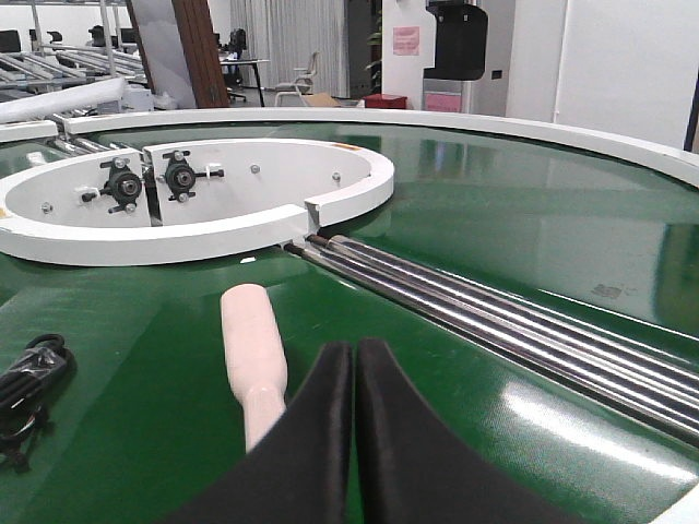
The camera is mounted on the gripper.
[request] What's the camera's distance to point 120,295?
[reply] Approximately 55.5 centimetres.
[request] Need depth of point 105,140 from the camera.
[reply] Approximately 141.3 centimetres.
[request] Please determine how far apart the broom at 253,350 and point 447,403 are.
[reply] Approximately 14.5 centimetres.
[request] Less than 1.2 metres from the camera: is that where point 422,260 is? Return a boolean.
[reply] True
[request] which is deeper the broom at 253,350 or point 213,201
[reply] Point 213,201.
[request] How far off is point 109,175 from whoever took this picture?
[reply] Approximately 101.5 centimetres.
